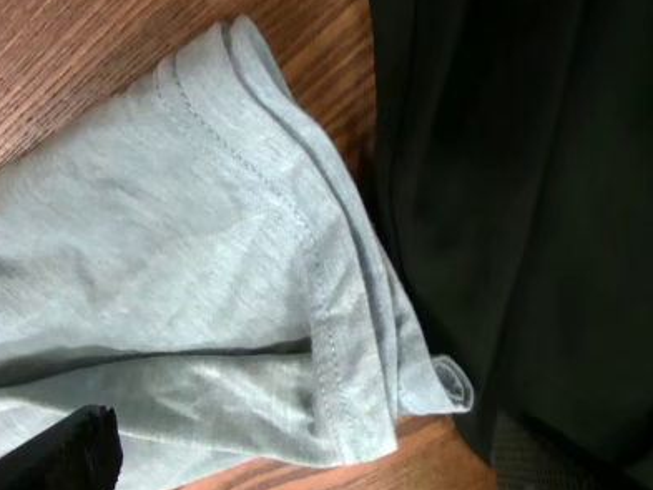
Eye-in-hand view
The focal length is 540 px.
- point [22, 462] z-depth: 2.7 in
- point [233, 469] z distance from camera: 9.2 in
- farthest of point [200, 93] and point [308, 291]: Point [308, 291]
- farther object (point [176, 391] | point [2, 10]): Point [176, 391]
